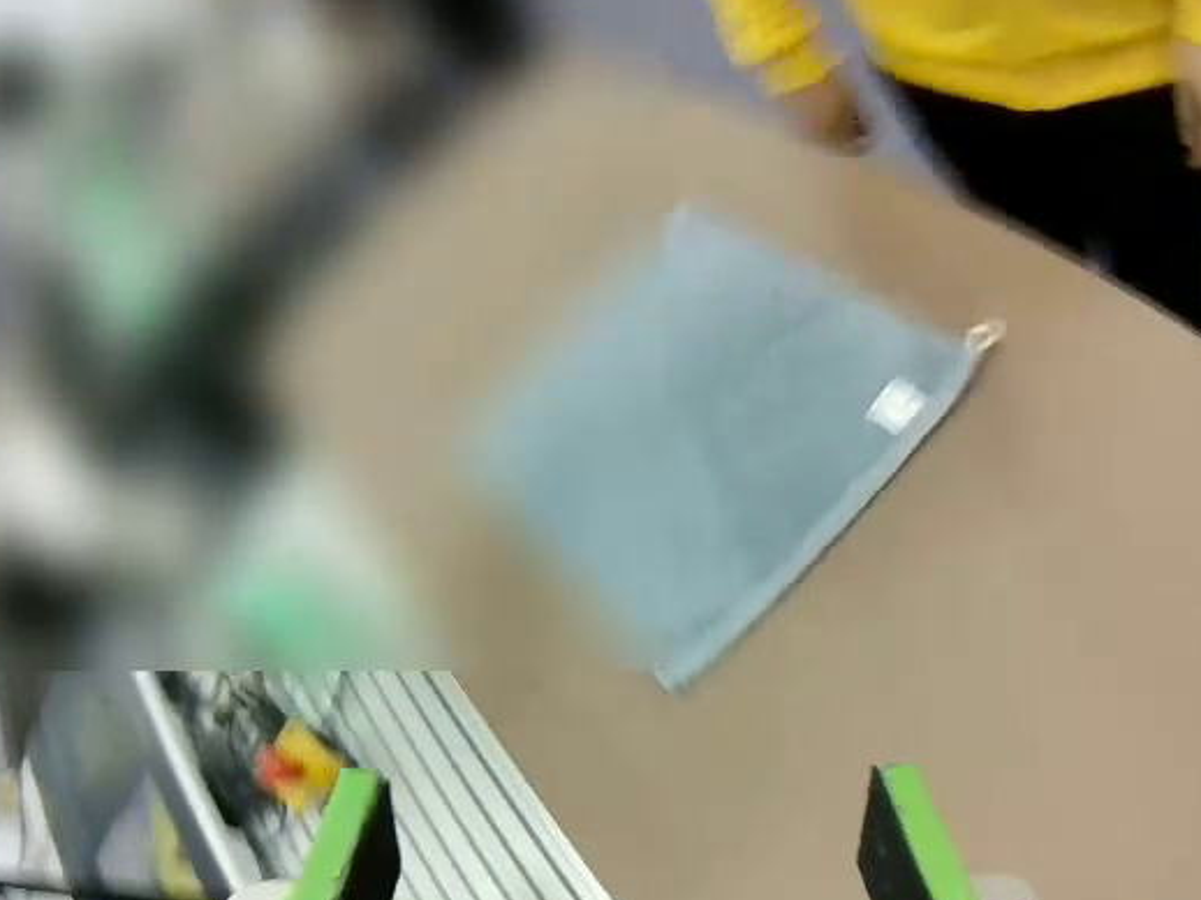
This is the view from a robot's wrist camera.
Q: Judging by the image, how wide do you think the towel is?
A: That'd be about 0.333 metres.
